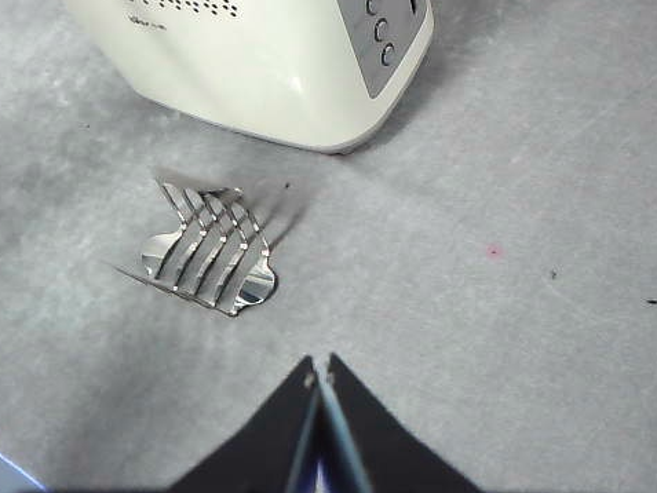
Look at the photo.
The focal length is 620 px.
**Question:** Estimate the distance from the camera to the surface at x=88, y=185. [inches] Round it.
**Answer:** 20

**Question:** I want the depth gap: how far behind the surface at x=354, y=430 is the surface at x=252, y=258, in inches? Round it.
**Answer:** 13

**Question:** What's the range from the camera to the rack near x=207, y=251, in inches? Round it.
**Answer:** 18

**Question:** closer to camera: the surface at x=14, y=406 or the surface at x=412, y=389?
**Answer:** surface at x=412, y=389

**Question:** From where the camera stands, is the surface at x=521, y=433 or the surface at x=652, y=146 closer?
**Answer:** surface at x=521, y=433

